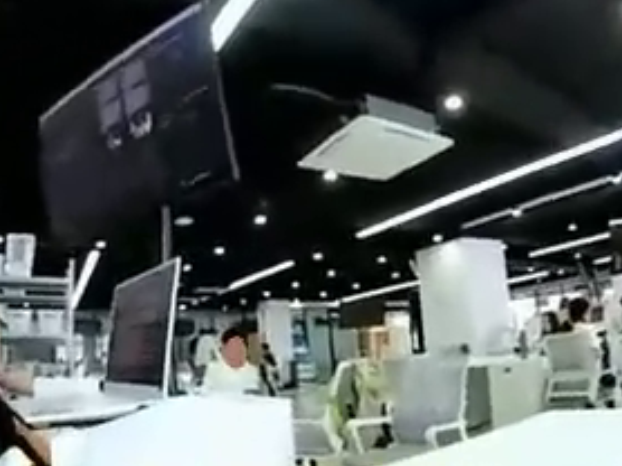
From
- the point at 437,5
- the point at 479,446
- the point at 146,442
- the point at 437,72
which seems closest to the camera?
the point at 146,442

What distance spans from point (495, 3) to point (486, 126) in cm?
154.6

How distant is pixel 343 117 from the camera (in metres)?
3.467

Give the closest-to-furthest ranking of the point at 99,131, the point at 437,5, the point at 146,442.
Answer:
the point at 146,442 → the point at 99,131 → the point at 437,5

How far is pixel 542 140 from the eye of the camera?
13.496 ft

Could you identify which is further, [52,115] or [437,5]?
[437,5]

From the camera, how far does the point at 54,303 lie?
4.420 meters

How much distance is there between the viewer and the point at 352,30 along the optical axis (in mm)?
2833

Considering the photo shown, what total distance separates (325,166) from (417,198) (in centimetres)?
166.2

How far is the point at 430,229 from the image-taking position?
18.406ft

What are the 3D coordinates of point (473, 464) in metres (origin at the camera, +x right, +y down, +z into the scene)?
(0.265, 0.378, 0.673)

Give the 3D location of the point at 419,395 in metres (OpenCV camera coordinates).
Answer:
(0.619, 0.926, 2.536)

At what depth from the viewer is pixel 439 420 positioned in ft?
7.612

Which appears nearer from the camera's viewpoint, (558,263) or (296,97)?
(296,97)

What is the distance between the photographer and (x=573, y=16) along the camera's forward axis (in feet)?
8.329

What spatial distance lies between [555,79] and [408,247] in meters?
2.897

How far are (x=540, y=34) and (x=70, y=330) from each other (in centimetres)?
481.2

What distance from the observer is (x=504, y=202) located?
538.3 centimetres

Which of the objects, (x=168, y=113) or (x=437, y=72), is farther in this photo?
(x=437, y=72)

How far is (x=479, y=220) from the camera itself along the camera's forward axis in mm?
5589

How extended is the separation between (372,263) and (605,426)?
4802 millimetres

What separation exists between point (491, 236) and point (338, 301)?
7.067 feet

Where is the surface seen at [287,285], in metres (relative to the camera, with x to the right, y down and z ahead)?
(-0.275, 0.610, 5.467)
